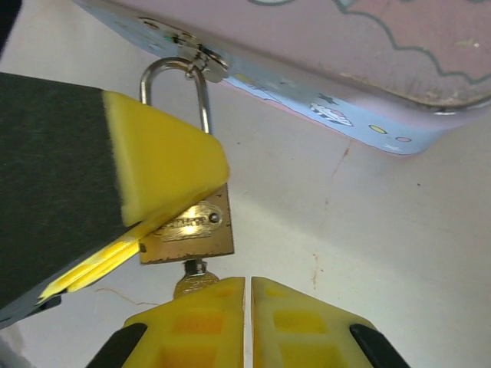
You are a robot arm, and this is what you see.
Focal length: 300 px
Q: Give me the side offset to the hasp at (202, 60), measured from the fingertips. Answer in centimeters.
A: left 1.7 centimeters
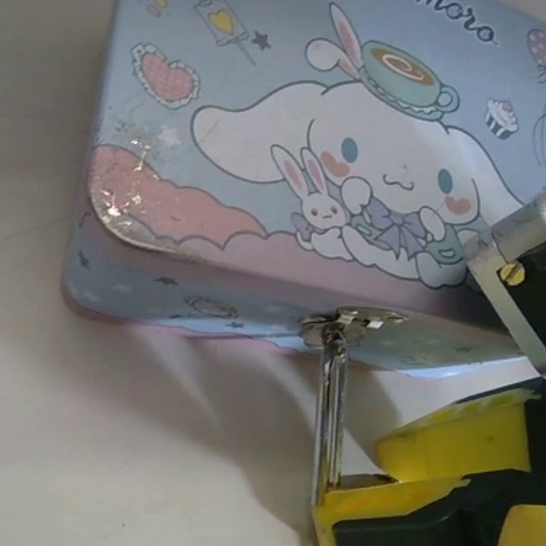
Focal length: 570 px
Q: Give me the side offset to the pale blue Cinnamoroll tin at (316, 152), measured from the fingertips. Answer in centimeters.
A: right 3.0 centimeters
